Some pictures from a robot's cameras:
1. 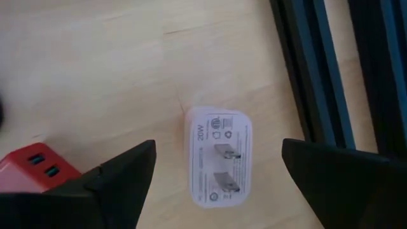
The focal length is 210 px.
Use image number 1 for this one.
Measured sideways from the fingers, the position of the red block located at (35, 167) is 3.5 in left.
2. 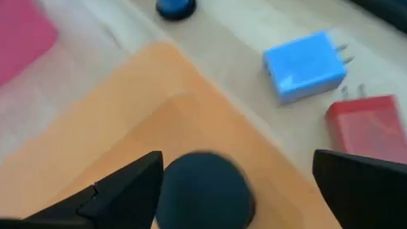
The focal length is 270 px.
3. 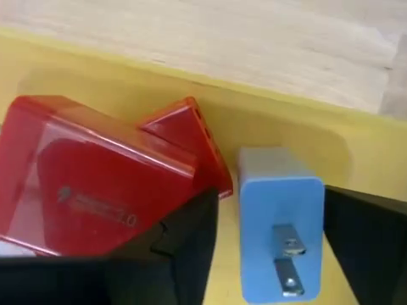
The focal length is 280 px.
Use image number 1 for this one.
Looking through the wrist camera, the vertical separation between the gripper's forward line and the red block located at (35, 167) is 0.1 in down.
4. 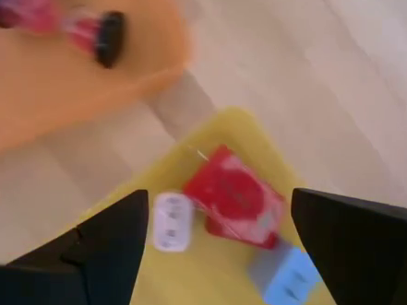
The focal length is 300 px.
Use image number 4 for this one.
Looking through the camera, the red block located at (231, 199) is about 8.4 in away.
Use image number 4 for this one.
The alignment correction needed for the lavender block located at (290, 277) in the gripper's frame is 2.2 in right and 4.0 in down.
